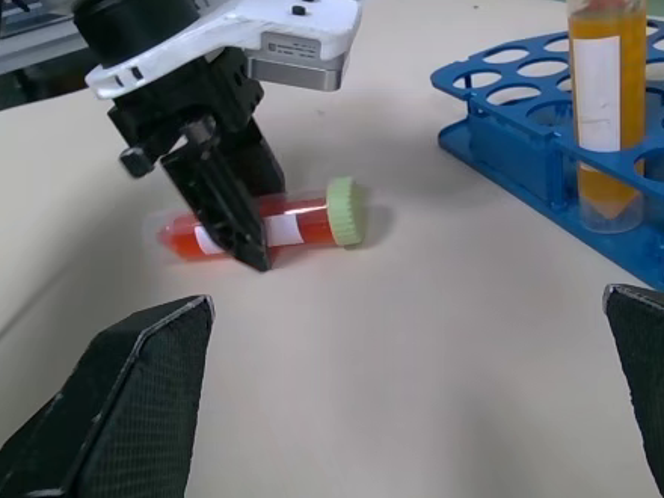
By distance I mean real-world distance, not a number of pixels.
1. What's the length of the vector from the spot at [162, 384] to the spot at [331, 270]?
21 cm.
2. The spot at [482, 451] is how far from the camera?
18 cm.
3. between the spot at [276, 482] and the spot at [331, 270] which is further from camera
The spot at [331, 270].
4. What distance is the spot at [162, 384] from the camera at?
8 cm.
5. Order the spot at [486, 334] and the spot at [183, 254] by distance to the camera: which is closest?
The spot at [486, 334].
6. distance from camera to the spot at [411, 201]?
33 cm.
